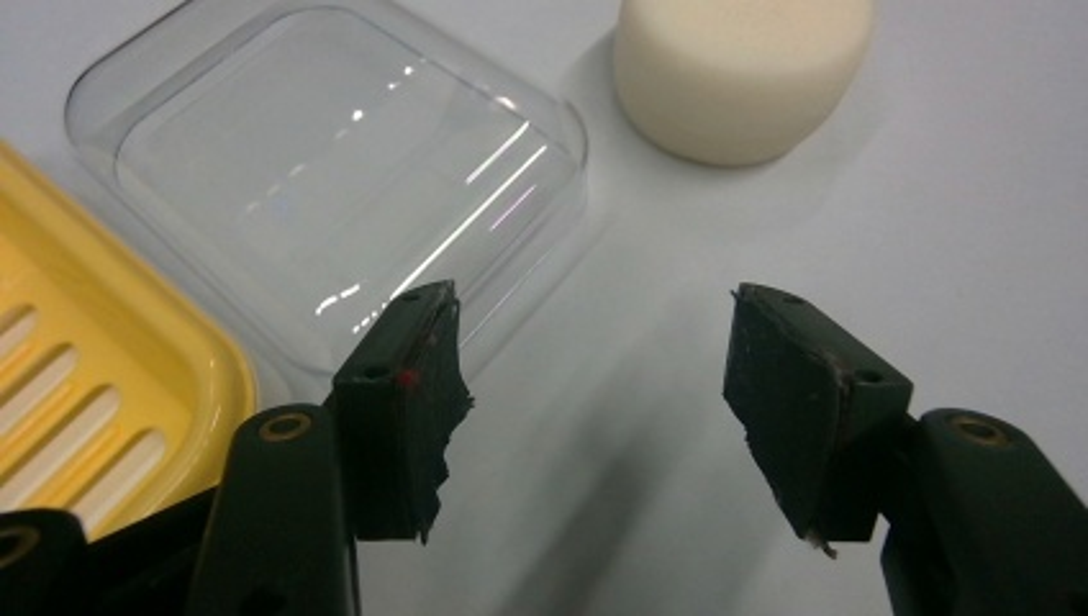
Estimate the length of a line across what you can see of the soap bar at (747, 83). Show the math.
Physical size: about 5.9 cm
Edges: (614, 83), (850, 83)
Size in the image = 850 - 614 = 236 px
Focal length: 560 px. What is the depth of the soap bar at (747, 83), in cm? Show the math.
Depth = focal length * physical size / size in the image = 560 * 5.9 / 236 = 14.0 cm
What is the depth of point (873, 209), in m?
0.156
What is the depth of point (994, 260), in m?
0.148
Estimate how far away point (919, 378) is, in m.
0.136
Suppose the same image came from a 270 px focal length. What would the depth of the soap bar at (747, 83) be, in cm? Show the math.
Depth = focal length * physical size / size in the image = 270 * 5.9 / 236 = 6.8 cm
